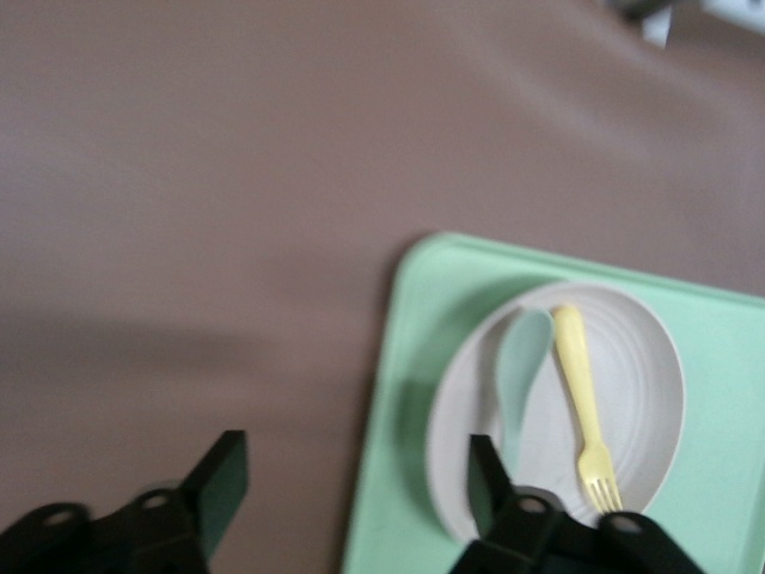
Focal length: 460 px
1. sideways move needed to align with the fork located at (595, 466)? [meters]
Right by 0.156 m
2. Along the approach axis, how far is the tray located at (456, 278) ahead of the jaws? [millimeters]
128 mm
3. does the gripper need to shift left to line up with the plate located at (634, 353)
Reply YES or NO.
NO
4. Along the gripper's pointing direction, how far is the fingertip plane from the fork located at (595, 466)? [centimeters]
15.0 cm
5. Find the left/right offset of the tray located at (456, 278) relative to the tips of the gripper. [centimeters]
Right by 5.3 cm
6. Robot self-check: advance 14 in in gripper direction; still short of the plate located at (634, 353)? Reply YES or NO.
NO
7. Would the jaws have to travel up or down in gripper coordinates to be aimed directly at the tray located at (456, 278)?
Up
